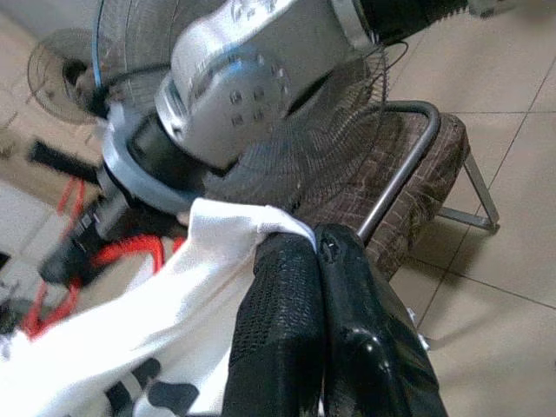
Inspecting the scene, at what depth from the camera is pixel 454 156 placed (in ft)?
2.252

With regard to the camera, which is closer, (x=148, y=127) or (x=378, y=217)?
(x=148, y=127)

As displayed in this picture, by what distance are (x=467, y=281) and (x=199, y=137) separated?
2.908ft

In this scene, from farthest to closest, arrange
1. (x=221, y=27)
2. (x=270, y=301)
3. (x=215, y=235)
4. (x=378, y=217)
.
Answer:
(x=378, y=217)
(x=221, y=27)
(x=215, y=235)
(x=270, y=301)

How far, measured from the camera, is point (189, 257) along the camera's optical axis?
0.360 feet

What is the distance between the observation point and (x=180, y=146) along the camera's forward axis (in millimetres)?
186

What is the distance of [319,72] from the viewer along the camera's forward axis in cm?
18.3

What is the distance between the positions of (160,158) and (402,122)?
2.172 ft

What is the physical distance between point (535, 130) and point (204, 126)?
1.081 m

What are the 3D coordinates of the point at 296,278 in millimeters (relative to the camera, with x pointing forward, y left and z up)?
(67, -4, -13)

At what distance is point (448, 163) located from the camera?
674 millimetres

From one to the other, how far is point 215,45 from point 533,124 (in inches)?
43.26

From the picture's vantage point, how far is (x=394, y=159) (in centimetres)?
70.2

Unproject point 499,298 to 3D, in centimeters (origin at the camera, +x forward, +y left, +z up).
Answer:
(81.8, -52.6, -21.2)

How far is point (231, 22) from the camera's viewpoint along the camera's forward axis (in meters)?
0.163

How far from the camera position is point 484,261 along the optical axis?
867 mm

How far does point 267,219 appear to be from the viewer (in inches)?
3.59

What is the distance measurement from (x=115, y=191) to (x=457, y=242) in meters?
0.928

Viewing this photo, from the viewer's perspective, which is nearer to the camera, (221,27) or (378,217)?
(221,27)

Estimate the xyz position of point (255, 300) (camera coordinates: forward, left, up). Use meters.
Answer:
(0.064, 0.004, -0.017)

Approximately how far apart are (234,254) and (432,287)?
3.048 feet

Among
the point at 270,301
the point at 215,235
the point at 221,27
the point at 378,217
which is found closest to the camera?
the point at 270,301

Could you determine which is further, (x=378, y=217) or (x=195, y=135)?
(x=378, y=217)
